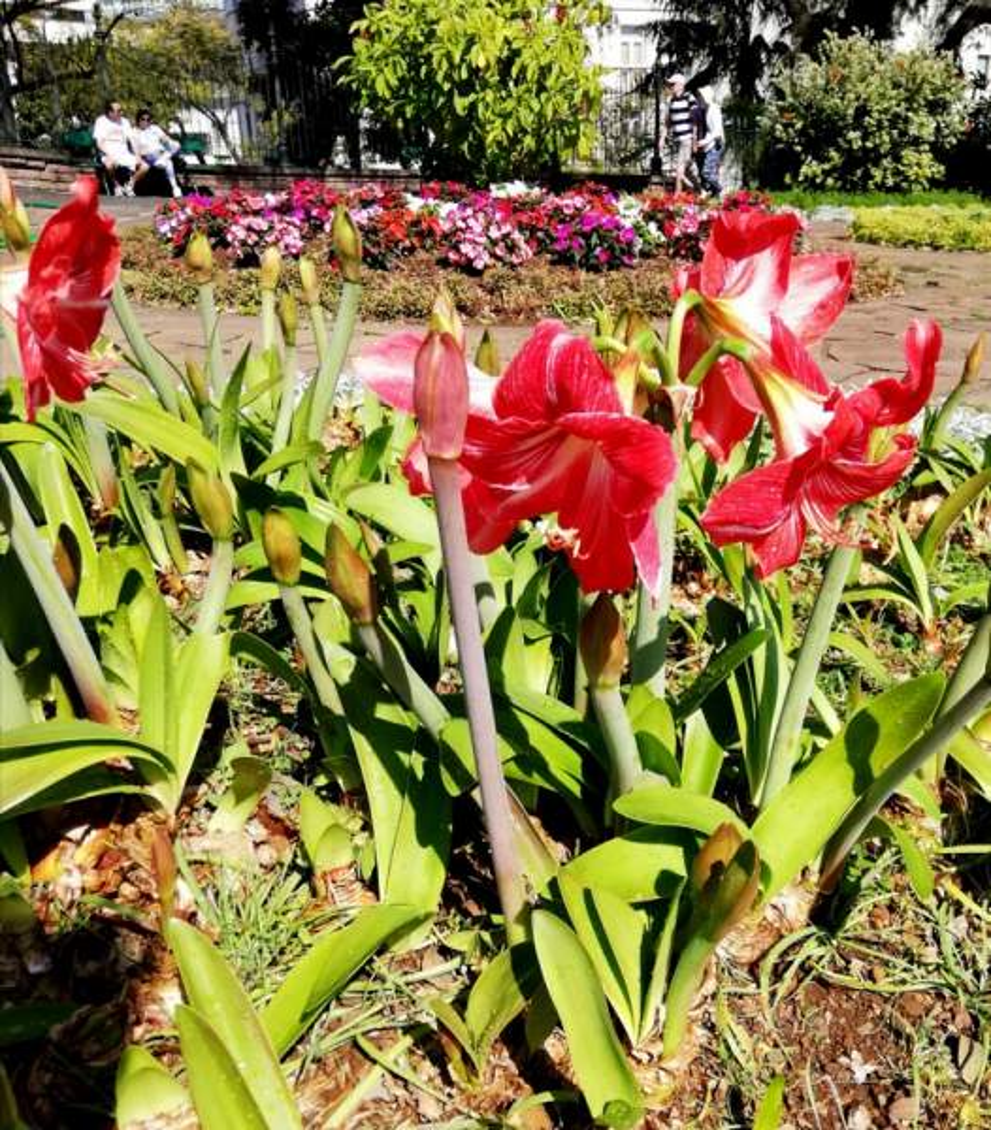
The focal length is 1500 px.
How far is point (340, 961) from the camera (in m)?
1.087
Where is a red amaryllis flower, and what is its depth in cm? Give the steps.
Pixel: (554, 454)
Opposite edges: (392, 341), (656, 537)
Span in pixels = sqrt((656 - 392)^2 + (537 - 341)^2) = 329 px
Physical span ≈ 19.3 cm
Depth = focal length * physical span / span in pixels = 1500 * 19.3 / 329 = 88.0 cm
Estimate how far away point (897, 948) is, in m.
1.268
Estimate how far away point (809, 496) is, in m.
0.910
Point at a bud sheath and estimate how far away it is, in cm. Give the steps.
Pixel: (441, 396)
Opposite edges: (436, 332), (443, 458)
Span in pixels = sqrt((443 - 436)^2 + (458 - 332)^2) = 126 px
Physical span ≈ 7.0 cm
Depth = focal length * physical span / span in pixels = 1500 * 7.0 / 126 = 83.3 cm
